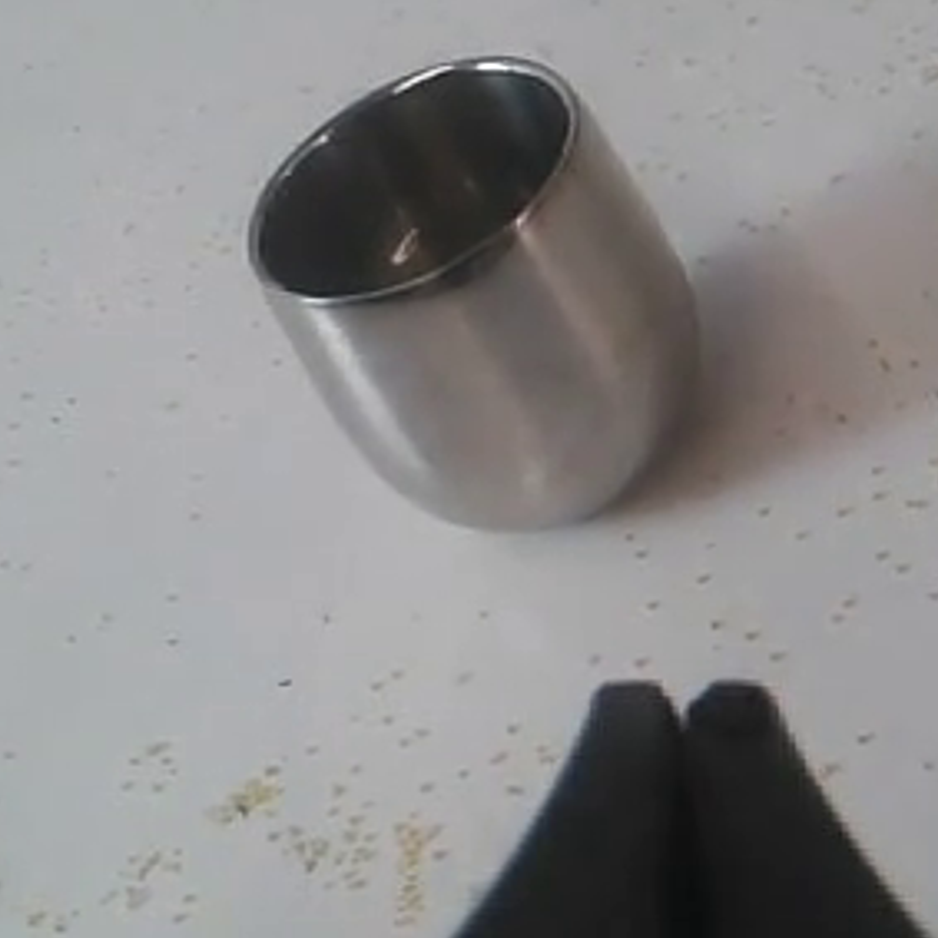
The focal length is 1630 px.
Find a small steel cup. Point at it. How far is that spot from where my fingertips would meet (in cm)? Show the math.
Where the fingertips would meet: at (680, 802), depth: about 12.0 cm
Small steel cup: at (469, 266), depth: about 27.7 cm
Forward = object depth - fingertip depth = 27.7 - 12.0 = 15.7 cm
Right of the fingertips: about -3.4 cm
Down from the fingertips: about -4.9 cm
Total distance = sqrt(forward^2 + right^2 + down^2) = sqrt(15.7^2 + (-3.4)^2 + (-4.9)^2) = 16.8 cm
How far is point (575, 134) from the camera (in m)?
0.287
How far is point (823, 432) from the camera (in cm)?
32.3
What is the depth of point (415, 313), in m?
0.278
